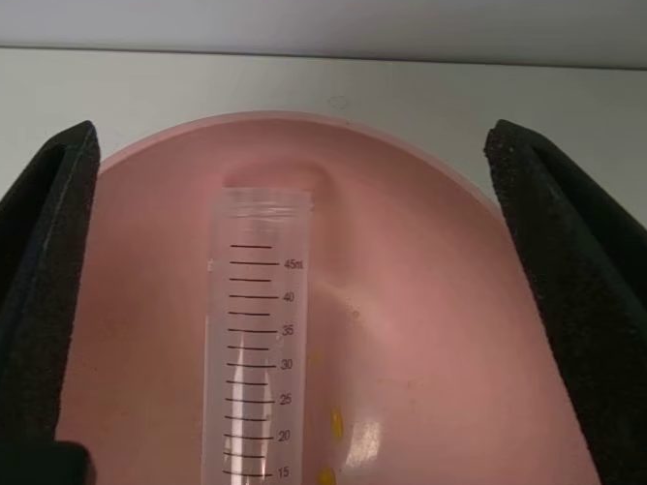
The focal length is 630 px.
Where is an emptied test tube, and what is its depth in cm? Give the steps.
Location: (254, 358)
Endpoints: (206, 340), (305, 343)
Span in the image = √((305 - 206)² + (343 - 340)²) = 99 px
Physical span ≈ 2.9 cm
Distance = focal length · physical span / span in the image = 630 · 2.9 / 99 = 18.5 cm
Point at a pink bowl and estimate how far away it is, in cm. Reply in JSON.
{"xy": [408, 282], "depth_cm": 19.3}
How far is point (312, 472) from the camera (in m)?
0.199
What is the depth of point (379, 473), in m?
0.194
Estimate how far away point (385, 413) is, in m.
0.201
